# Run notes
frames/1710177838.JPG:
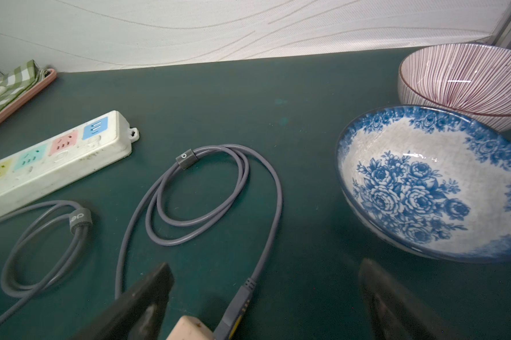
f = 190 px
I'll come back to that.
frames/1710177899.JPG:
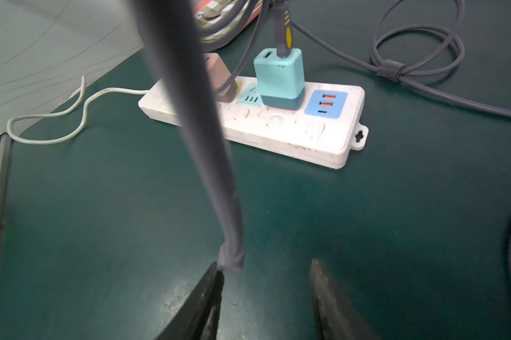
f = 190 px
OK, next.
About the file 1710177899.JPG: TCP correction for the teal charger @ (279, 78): right by 1.3 centimeters / up by 7.3 centimeters
